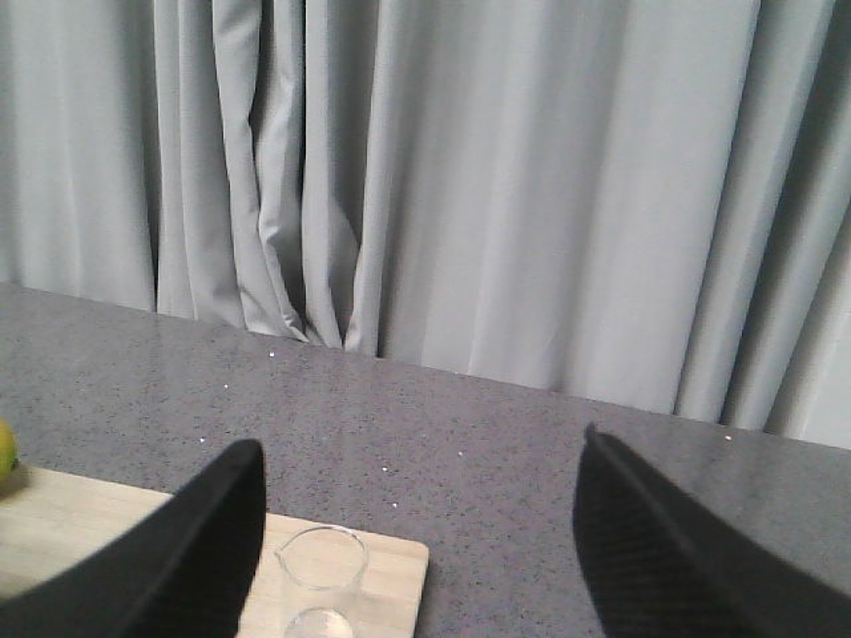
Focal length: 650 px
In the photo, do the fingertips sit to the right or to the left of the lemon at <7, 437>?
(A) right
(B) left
(A)
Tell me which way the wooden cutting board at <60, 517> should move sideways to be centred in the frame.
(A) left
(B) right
(B)
